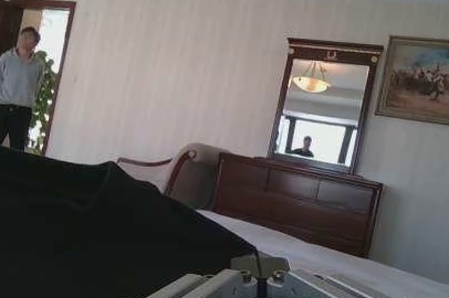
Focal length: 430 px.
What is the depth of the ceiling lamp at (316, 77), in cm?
328.7
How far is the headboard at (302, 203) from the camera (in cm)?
296.5
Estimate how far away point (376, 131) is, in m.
3.258
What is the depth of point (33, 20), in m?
4.682
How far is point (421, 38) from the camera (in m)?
3.166
